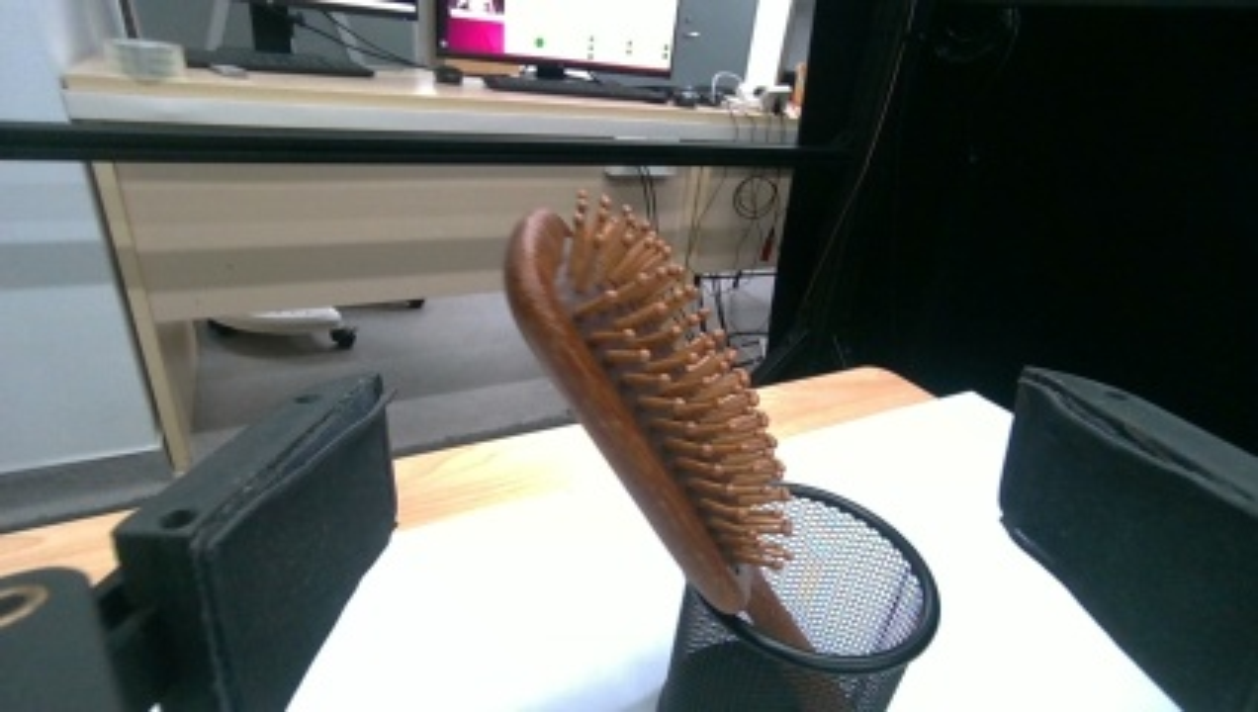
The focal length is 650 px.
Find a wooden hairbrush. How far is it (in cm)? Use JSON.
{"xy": [645, 375], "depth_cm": 15.6}
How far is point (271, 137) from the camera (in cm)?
85.5
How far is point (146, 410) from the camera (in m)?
1.210
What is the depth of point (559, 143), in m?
1.044
